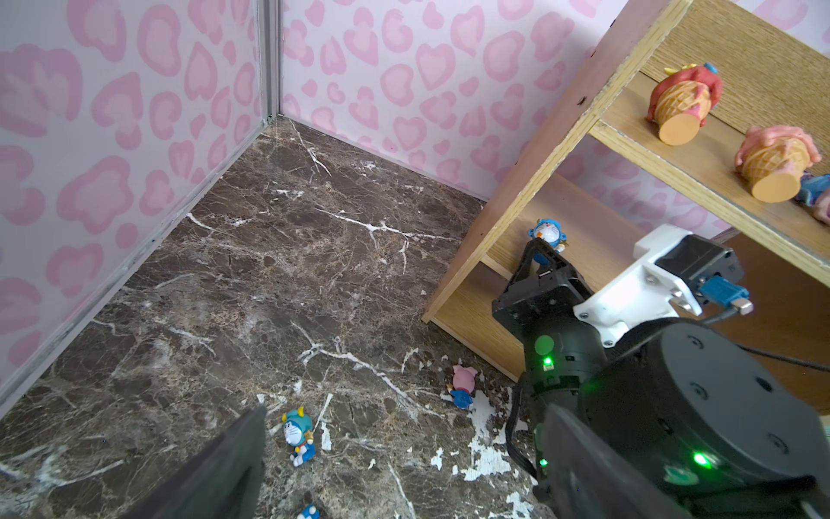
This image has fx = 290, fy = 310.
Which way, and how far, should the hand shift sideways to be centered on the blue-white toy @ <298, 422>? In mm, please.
I'd say 112 mm to the left.
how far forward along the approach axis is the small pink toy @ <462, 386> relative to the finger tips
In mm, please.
About 212 mm along the axis.
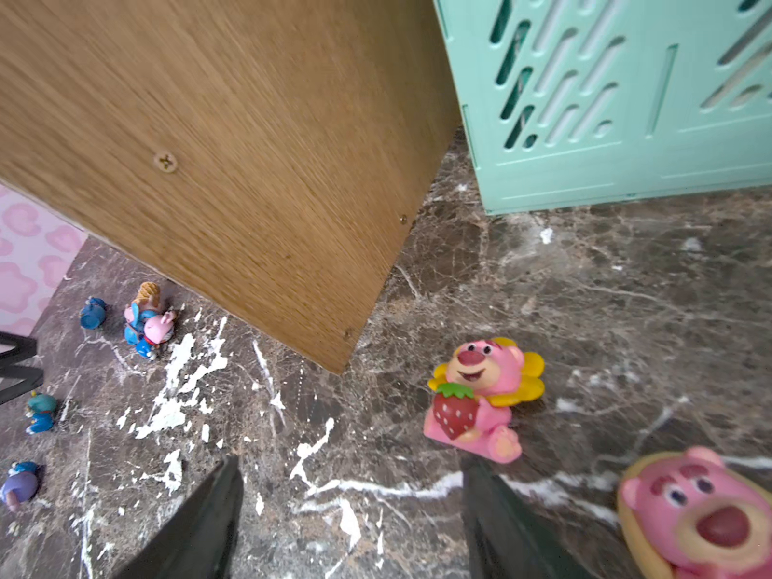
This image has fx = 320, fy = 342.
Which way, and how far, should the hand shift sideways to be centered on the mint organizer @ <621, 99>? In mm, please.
I'd say 125 mm to the right.
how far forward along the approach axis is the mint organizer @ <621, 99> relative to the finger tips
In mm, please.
About 110 mm along the axis.
